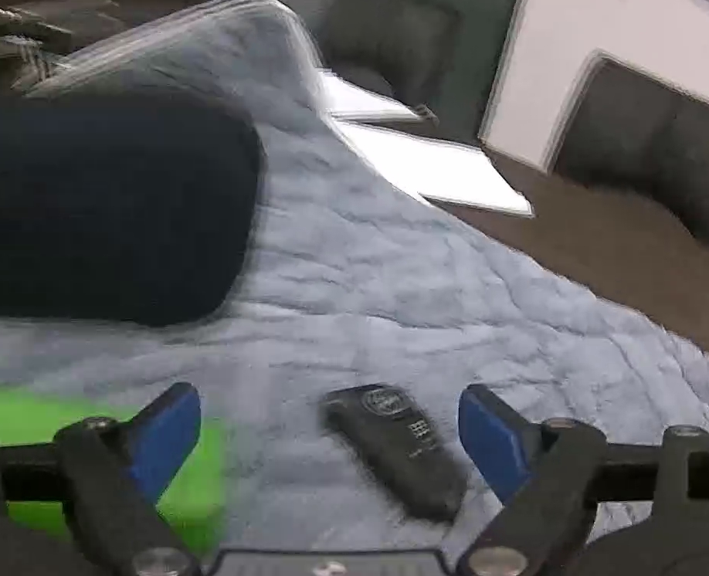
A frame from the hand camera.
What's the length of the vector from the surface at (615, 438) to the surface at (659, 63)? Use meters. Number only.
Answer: 2.660
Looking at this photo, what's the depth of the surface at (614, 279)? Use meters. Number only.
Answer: 0.546
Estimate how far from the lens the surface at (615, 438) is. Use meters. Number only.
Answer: 0.297
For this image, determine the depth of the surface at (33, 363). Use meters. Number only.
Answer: 0.239
